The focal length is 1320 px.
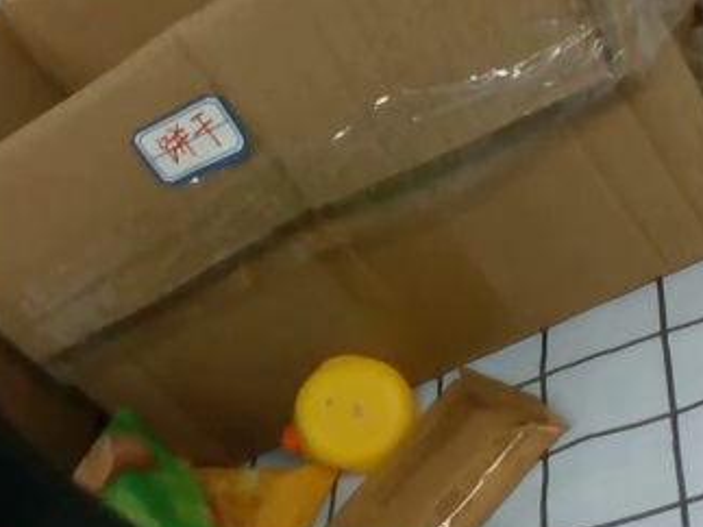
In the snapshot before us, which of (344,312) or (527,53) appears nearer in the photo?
(527,53)

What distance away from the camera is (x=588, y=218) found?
1.579ft

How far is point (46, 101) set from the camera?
627 mm

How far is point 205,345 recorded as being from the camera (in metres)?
0.526

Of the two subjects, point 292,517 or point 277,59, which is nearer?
point 277,59

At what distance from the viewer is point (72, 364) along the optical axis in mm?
535

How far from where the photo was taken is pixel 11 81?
60.8 centimetres

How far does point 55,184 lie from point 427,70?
0.139 metres

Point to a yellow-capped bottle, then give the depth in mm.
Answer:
[351, 408], 517 mm

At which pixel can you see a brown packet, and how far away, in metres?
(458, 464), 0.477 metres

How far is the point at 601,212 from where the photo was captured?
480 millimetres

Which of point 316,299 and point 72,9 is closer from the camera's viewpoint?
point 316,299

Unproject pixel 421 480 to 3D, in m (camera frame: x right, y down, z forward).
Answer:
(0.026, 0.080, 0.482)

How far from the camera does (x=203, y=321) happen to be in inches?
20.33

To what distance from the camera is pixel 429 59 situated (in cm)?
42.6

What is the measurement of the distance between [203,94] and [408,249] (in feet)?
0.326

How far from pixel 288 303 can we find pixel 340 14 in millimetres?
133

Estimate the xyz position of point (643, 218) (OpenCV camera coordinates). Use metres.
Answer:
(0.104, -0.016, 0.482)
